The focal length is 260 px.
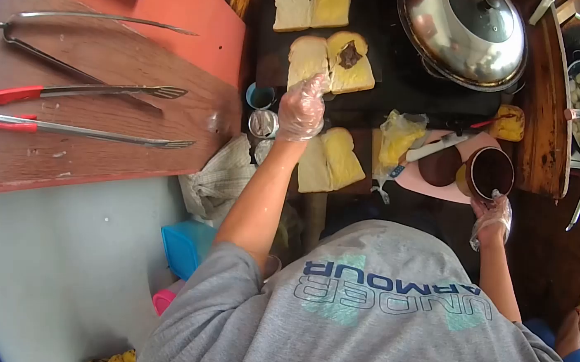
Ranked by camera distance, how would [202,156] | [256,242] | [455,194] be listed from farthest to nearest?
[455,194] > [202,156] > [256,242]

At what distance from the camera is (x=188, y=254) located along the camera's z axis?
1.691 feet

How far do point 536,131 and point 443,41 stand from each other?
1.149ft

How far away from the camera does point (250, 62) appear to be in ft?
2.07

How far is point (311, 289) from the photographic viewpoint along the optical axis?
0.26 metres

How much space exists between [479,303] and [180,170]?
0.52m

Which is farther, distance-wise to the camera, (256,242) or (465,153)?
(465,153)

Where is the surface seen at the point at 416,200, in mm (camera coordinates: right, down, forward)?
(618, 99, 1138)

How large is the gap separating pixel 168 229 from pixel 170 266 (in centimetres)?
9.5

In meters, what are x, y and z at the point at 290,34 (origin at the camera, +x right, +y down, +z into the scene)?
(-0.015, -0.353, 0.547)

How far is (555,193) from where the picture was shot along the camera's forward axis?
32.3 centimetres

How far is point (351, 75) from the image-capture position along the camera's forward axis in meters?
0.50

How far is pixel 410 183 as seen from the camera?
62.8 centimetres

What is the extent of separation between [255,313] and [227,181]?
368 mm

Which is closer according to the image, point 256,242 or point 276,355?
point 276,355

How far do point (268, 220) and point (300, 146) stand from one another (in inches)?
5.73

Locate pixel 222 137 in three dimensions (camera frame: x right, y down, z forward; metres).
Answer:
(-0.167, -0.102, 0.599)

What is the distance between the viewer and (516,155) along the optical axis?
0.50 m

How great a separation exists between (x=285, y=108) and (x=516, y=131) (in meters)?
0.62

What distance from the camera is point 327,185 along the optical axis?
26.50 inches

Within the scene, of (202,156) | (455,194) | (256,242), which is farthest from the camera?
(455,194)

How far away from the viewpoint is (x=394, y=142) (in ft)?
1.97
